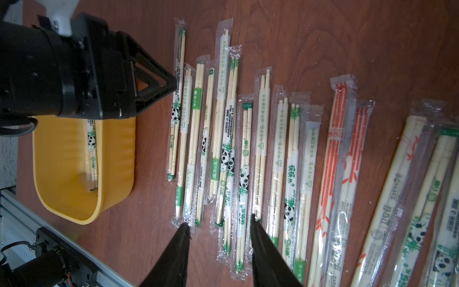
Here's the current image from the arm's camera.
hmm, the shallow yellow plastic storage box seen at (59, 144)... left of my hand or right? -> left
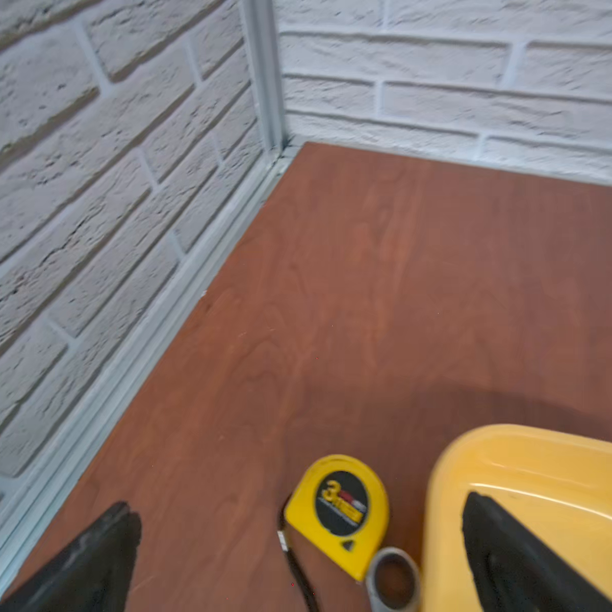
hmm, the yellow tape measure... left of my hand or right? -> right
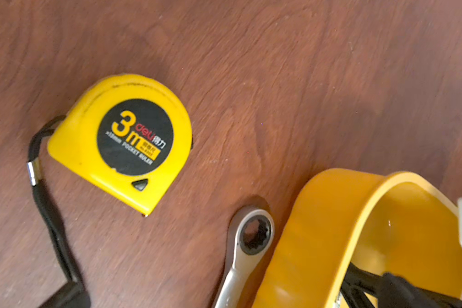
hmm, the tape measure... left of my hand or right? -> left
